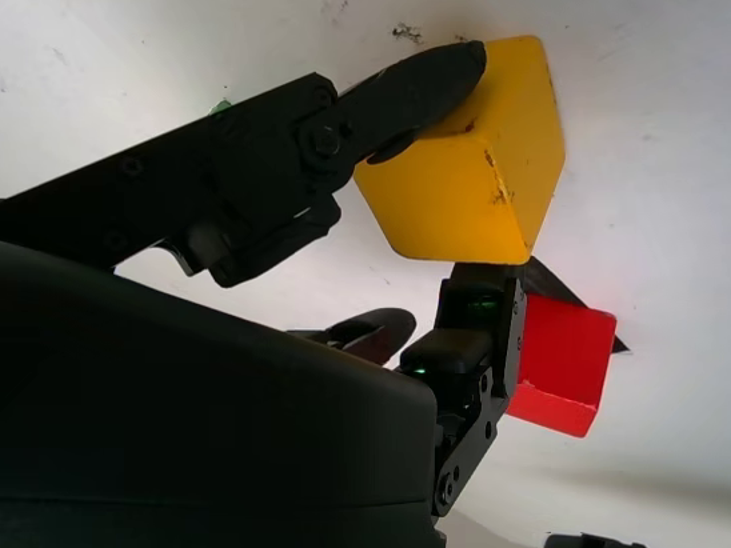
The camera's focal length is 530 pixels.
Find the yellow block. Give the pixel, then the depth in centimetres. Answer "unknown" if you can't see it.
467,176, 12.5 cm
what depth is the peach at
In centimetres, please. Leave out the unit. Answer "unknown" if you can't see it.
unknown
